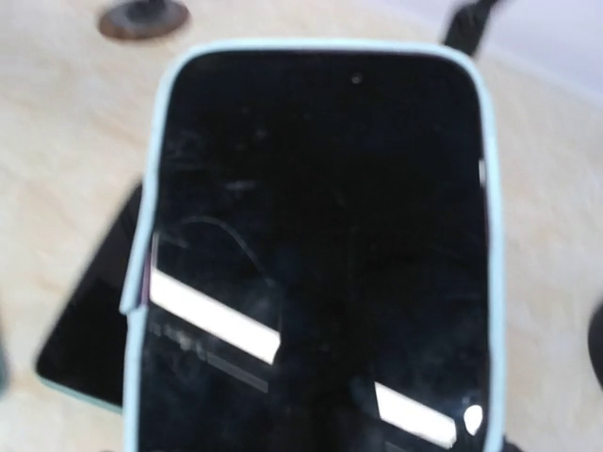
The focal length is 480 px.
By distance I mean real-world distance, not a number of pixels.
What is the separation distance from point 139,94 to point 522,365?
1.125 ft

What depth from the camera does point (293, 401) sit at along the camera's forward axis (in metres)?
0.086

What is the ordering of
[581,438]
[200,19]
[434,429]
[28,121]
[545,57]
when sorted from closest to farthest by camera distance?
[434,429], [581,438], [28,121], [200,19], [545,57]

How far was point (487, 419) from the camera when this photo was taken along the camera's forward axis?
3.26 inches

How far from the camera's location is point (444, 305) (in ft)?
0.287

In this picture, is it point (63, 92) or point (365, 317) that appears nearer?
point (365, 317)

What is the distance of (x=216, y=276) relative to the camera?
0.093 m

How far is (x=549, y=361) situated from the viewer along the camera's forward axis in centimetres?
26.9

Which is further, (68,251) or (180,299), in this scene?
(68,251)

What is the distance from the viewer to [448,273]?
89mm

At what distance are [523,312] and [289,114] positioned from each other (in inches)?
9.94

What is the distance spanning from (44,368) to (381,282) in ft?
0.672

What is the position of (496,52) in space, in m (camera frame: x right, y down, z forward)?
(0.235, -0.205, 0.524)

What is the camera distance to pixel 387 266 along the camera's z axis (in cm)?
9.1

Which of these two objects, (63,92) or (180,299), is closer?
(180,299)

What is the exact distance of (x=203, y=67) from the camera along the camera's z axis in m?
0.102

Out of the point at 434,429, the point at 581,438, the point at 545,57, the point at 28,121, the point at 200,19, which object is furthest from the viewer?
the point at 545,57

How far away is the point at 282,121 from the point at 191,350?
50 millimetres

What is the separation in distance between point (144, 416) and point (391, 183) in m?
0.066

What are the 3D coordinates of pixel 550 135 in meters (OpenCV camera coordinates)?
(0.240, -0.086, 0.418)

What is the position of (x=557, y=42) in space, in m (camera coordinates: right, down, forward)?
(0.292, -0.206, 0.481)

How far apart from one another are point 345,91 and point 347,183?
0.020 meters

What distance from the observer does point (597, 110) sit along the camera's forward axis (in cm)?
46.6
